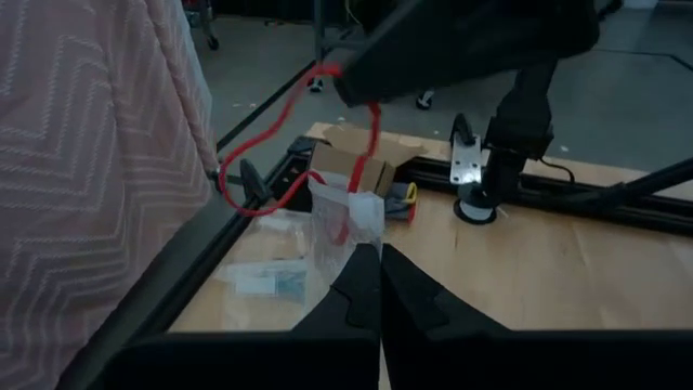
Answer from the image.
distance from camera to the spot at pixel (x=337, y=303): 68 millimetres
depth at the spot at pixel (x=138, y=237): 1158 millimetres
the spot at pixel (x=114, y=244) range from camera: 1039 millimetres
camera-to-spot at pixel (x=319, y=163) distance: 479 millimetres
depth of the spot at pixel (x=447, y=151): 690 millimetres
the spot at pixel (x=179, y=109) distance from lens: 1161 millimetres
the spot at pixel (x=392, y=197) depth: 540 millimetres
